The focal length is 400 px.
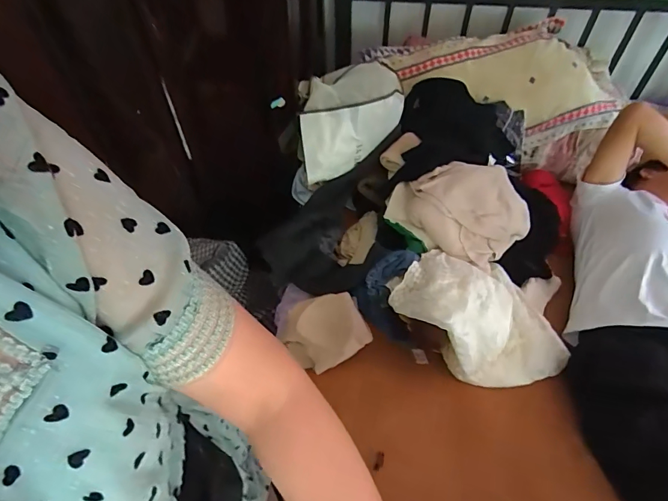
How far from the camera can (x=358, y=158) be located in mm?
1088

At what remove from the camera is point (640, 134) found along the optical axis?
1.05 metres

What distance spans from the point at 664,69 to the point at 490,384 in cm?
173.7

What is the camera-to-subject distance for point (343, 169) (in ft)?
3.55

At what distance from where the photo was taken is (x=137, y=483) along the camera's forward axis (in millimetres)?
253

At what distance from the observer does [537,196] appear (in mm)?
1209

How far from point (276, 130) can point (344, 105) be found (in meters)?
0.36

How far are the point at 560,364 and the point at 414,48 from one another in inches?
38.40

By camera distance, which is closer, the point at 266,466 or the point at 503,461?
the point at 266,466

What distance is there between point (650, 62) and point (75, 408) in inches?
82.73

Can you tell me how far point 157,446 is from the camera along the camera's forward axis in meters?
0.28

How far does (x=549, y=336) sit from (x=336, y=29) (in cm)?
109.6

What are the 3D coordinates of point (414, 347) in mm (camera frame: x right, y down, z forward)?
(188, 228, 943)

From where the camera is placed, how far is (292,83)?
3.778 ft

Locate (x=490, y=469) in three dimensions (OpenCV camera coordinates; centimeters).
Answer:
(32.4, 45.4, 83.2)

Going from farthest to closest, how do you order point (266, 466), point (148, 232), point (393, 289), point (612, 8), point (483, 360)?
point (612, 8) > point (393, 289) > point (483, 360) > point (266, 466) > point (148, 232)

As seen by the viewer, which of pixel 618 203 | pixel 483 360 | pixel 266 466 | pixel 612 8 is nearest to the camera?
pixel 266 466

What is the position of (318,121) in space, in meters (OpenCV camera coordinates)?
(-0.040, -0.323, 1.006)

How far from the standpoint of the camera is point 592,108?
1.23 m

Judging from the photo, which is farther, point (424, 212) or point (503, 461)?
point (424, 212)

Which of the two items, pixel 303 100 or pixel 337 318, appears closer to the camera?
pixel 337 318

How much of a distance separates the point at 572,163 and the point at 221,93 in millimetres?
1146

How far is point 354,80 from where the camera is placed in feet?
3.35
